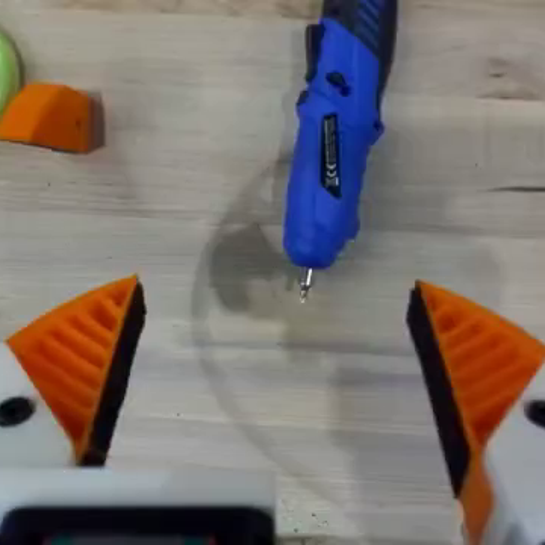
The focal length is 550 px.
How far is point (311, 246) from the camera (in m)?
0.343
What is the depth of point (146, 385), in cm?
40.3
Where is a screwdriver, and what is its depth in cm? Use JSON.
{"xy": [350, 40], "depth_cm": 33.1}
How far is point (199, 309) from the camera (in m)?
0.394
